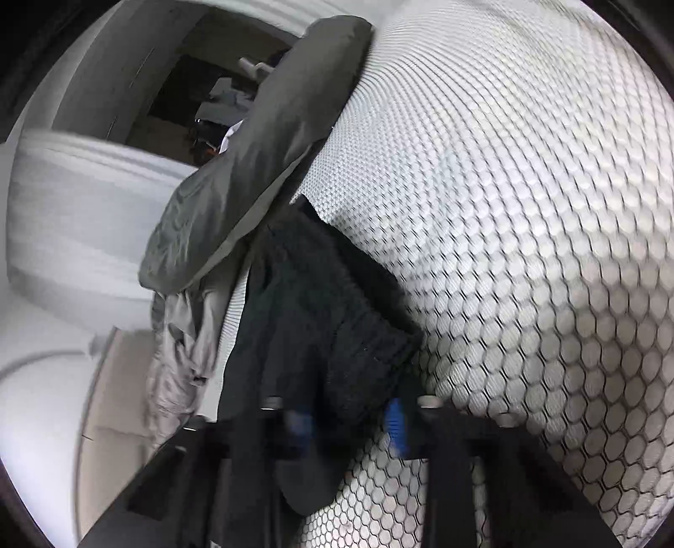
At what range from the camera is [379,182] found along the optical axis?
0.779 ft

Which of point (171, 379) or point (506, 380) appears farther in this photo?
point (171, 379)

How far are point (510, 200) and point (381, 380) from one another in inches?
4.70

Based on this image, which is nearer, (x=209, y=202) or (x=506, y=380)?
(x=506, y=380)

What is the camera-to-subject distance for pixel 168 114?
2415mm

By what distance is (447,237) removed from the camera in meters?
0.15

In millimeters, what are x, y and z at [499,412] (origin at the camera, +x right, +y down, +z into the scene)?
(70, 56, 93)

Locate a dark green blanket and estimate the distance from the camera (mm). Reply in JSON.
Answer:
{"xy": [252, 168], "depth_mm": 429}

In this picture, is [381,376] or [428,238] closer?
[381,376]

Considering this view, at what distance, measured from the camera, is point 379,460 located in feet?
0.45

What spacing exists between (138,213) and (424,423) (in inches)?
79.04

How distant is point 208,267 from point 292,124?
1.259ft

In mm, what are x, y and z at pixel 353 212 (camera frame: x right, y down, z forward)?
(10, -78, 260)

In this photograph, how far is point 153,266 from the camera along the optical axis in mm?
651

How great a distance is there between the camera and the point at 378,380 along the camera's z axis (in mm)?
118

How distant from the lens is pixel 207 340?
0.71 meters

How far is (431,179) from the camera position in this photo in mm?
178

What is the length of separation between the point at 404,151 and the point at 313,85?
1.067ft

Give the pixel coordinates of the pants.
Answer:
[319,329]
